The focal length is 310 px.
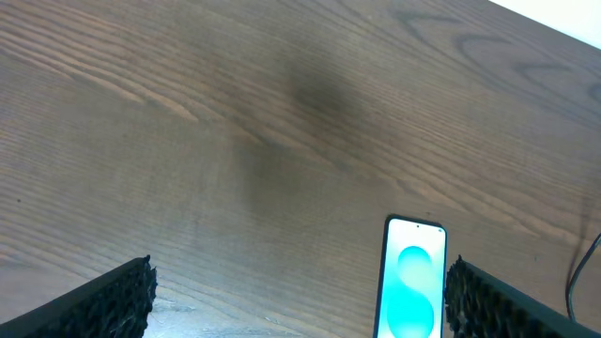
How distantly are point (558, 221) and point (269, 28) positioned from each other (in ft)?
1.497

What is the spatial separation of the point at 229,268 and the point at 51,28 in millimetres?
318

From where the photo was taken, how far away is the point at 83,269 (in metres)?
0.278

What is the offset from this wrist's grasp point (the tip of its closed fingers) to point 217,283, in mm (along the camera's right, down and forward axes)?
(-83, 78, 204)

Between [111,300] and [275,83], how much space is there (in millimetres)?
320

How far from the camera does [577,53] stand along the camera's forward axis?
493 millimetres

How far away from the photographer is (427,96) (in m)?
0.408

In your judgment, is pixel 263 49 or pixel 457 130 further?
pixel 457 130

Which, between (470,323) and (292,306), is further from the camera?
(292,306)

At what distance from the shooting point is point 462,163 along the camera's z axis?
39.3 cm

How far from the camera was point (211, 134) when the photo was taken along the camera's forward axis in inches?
13.11

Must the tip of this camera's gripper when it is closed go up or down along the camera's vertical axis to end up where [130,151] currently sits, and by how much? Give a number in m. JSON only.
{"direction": "up", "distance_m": 0.052}

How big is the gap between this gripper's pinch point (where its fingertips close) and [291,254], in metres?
0.233

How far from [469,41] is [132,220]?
1.639 feet

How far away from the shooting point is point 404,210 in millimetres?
360

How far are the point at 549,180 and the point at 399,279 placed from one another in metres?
0.271

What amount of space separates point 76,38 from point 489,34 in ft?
1.807

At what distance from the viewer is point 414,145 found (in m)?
0.384

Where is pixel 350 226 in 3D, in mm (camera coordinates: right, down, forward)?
(54, 64, 341)

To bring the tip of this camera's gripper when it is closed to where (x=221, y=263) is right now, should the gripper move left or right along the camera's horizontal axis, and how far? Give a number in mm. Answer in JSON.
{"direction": "left", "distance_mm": 81}

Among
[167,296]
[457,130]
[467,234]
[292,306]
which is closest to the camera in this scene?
[167,296]

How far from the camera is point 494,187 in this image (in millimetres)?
395

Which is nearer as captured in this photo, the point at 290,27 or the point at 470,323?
the point at 470,323

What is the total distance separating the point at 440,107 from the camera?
16.05 inches

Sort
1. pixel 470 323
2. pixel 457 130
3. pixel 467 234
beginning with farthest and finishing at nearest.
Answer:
pixel 457 130 > pixel 467 234 > pixel 470 323

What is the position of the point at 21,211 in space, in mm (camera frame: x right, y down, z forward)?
(-260, 39, 279)

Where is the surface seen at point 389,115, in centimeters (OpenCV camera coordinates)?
(11.0, -6.8, 38.7)
